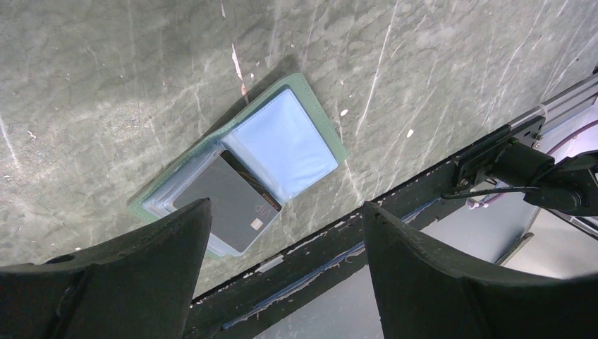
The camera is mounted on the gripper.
The spot at pixel <211, 235> sits deeper in the scene than the spot at pixel <400, 315>, by 14.3 cm.
In camera coordinates, the spot at pixel <107, 46> has a depth of 16.5 cm.
Given the spot at pixel <498, 23> and the spot at pixel <169, 164>, the farther one from the lens is the spot at pixel <498, 23>.
